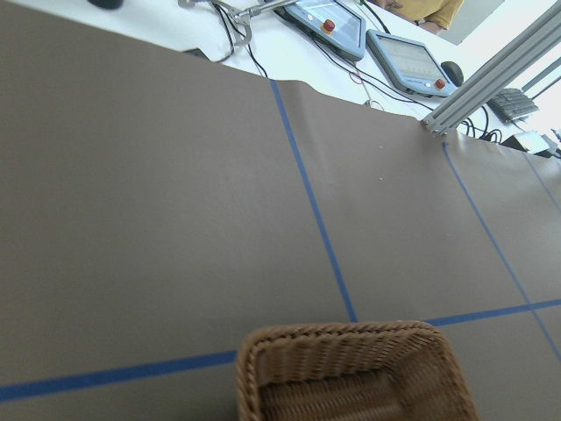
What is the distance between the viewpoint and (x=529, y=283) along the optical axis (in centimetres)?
68.2

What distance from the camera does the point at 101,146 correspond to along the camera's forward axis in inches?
17.11

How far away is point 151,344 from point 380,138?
523 millimetres

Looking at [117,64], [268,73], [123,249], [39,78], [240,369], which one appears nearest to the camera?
[240,369]

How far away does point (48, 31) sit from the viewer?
0.486m

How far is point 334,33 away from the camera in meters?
1.035

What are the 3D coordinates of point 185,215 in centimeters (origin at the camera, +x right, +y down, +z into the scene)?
(-10.2, 0.3, 43.7)

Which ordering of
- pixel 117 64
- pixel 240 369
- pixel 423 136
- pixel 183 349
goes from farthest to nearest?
pixel 423 136, pixel 117 64, pixel 183 349, pixel 240 369

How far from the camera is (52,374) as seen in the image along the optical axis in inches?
11.96

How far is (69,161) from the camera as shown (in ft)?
1.336

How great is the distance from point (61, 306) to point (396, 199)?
1.577 ft

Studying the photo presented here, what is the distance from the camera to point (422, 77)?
1166 mm

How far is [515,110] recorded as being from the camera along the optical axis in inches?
56.49

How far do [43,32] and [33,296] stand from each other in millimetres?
333

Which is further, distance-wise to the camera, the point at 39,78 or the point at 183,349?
the point at 39,78

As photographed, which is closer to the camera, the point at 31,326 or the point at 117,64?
the point at 31,326

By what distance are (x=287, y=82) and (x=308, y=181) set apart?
202 mm

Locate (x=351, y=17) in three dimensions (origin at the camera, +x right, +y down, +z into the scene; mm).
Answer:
(199, -550, 1147)

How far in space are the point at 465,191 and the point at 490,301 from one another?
0.226 m

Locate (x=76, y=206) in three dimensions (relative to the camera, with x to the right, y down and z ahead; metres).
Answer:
(-0.193, -0.005, 0.385)

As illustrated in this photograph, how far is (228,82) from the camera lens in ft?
1.959

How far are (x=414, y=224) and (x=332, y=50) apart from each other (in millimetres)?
602
